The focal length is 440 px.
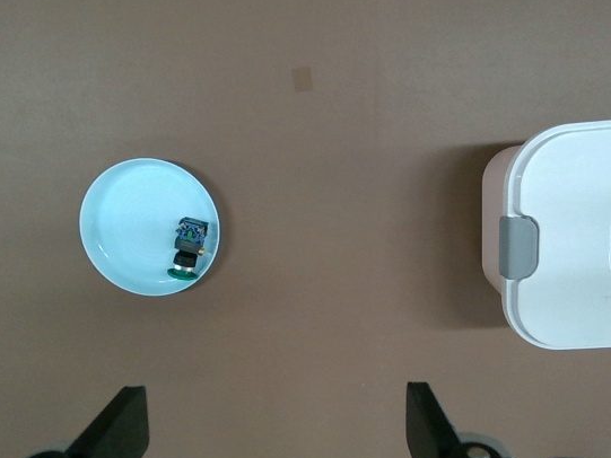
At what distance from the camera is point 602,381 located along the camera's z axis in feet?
2.058

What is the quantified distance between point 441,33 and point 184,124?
0.344 meters

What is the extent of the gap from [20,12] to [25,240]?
0.293 m

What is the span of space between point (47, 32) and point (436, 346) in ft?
2.170

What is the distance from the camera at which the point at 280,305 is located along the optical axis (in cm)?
61.0

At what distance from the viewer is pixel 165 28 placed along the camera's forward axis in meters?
0.542

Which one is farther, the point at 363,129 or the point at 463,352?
the point at 463,352

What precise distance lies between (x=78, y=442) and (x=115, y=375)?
58.2cm

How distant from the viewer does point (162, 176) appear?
57.5cm

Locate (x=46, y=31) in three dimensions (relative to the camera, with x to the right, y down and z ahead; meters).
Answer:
(-0.325, -0.249, 0.545)

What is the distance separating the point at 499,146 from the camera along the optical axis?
1.852 ft

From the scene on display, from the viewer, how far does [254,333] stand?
24.36 inches

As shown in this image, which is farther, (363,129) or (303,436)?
(303,436)

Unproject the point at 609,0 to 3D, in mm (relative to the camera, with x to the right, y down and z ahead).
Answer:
(373, -281, 529)

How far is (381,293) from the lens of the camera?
23.83 inches

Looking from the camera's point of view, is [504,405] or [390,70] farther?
[504,405]

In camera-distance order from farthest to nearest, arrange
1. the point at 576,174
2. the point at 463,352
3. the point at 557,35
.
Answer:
1. the point at 463,352
2. the point at 557,35
3. the point at 576,174

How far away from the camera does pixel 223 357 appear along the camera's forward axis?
0.627 meters

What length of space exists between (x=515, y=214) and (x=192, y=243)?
0.379m

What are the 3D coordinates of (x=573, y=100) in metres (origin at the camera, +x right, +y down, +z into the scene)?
(0.342, -0.164, 0.552)

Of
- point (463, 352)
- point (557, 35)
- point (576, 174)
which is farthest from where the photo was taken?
point (463, 352)

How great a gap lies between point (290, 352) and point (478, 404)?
0.285 metres

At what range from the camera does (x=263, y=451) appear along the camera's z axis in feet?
2.150
